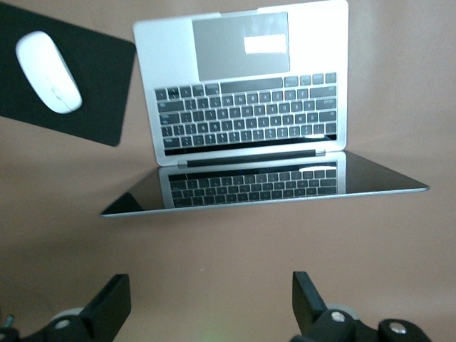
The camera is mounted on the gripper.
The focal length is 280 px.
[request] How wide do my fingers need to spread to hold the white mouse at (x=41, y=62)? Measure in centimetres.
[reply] 5.8 centimetres
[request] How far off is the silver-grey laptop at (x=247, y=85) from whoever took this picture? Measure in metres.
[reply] 0.410 metres
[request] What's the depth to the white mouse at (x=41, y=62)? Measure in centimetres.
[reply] 39.0 centimetres
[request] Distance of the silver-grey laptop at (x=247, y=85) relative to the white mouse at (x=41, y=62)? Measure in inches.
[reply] 11.7 inches
